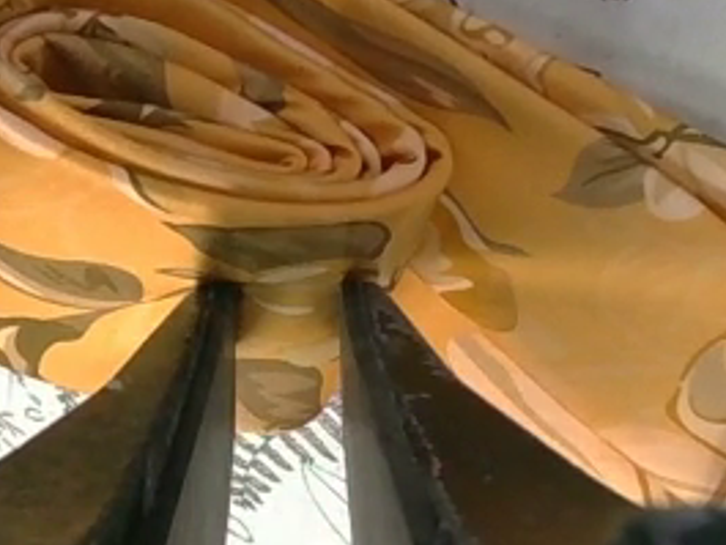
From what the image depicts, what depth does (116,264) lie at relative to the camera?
135mm

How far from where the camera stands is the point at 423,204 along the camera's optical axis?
0.465 ft

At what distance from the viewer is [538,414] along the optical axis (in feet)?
0.521

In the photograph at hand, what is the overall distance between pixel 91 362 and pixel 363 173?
0.042 m

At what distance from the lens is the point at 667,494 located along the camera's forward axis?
0.154 meters

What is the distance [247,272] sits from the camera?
0.138 m

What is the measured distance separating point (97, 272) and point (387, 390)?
0.045 metres

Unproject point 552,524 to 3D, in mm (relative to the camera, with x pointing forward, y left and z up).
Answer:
(78, -12, -16)

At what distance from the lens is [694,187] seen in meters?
0.135

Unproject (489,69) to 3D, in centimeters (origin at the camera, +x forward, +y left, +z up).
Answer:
(13.9, -1.5, 2.4)

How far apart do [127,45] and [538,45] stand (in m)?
0.049

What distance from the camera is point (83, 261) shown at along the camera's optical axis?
13.6 cm

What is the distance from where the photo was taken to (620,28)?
134mm

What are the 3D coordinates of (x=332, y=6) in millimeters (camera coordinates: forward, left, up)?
(144, 4, 33)

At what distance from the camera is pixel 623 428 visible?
15.2cm
